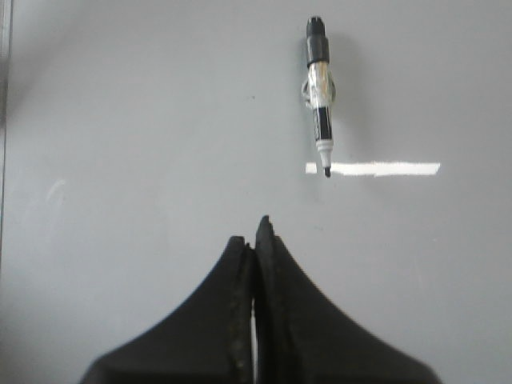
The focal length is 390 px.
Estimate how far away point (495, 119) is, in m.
0.348
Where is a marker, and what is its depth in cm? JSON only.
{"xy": [318, 91], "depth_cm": 33.3}
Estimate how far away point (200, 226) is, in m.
0.355
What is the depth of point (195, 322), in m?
0.072
